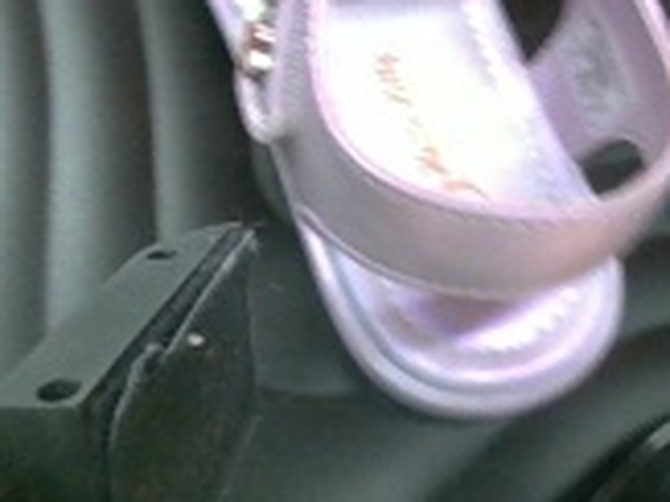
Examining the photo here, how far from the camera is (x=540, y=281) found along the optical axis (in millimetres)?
119

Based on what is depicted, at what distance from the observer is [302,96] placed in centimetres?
12.5

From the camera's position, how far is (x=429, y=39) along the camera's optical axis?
7.04 inches

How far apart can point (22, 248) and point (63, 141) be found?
0.02 m

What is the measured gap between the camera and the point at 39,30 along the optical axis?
0.19m

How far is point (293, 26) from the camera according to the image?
0.12m

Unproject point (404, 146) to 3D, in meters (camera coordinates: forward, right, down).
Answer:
(0.166, 0.013, -0.020)

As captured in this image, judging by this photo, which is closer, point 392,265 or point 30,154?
point 392,265

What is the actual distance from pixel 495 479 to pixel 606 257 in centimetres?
4.5

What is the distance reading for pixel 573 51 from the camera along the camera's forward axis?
0.16 meters

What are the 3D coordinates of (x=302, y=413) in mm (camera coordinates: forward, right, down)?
(152, -5, 27)

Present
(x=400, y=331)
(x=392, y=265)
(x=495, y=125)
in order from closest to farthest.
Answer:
(x=392, y=265) → (x=400, y=331) → (x=495, y=125)

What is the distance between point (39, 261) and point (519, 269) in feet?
0.30

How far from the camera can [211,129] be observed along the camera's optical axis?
183mm

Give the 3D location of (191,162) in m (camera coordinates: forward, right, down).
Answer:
(0.180, -0.027, -0.017)

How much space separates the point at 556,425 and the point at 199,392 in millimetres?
85

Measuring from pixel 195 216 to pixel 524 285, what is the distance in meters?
0.08

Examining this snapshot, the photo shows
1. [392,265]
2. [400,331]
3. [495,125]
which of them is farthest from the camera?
[495,125]

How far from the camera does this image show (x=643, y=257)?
0.17 metres

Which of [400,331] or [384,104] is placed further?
[384,104]

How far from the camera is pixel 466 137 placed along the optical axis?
0.553ft

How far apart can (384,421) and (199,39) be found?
3.61 inches
